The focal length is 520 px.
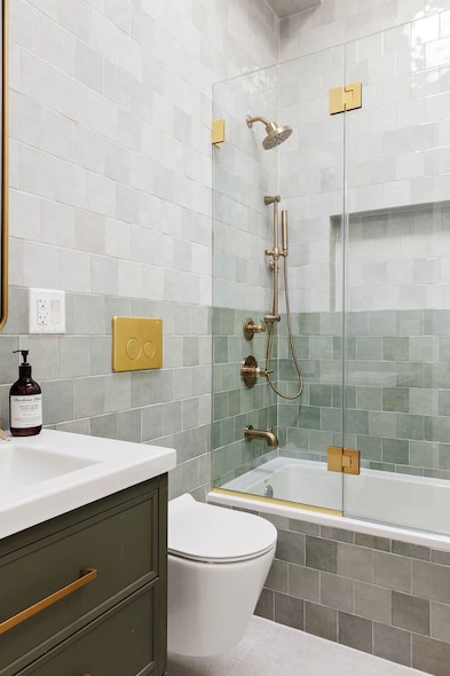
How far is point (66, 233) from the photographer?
1482 millimetres

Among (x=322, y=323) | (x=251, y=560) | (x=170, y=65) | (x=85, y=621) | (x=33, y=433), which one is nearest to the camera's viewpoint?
(x=85, y=621)

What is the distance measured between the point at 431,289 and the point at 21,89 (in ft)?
5.45

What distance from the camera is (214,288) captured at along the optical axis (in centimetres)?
223

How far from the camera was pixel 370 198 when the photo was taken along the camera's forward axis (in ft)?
7.31

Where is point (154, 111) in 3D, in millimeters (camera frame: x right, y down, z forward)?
(-255, -808, 1852)

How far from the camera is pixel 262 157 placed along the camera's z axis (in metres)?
2.41

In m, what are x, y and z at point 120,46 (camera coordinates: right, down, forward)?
(-0.34, -0.95, 1.68)

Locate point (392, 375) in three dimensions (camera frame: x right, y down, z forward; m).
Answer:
(0.67, 0.15, 2.14)

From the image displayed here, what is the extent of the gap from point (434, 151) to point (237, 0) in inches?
46.7

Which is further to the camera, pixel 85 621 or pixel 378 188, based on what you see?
pixel 378 188

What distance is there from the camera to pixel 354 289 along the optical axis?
2.23 m

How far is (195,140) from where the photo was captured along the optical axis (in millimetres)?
2109

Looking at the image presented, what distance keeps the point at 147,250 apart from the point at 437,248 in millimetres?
1203

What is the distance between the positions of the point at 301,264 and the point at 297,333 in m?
0.32

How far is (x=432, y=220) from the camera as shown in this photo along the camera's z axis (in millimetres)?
2188

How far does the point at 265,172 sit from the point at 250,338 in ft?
2.53

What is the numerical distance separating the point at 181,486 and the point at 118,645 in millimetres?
1056

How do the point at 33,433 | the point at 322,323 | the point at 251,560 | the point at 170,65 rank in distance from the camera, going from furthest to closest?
the point at 322,323, the point at 170,65, the point at 251,560, the point at 33,433

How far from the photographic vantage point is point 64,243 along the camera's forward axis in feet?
4.84

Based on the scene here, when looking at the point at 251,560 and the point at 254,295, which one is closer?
the point at 251,560

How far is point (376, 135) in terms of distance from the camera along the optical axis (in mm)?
2178

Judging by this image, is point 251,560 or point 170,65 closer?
point 251,560
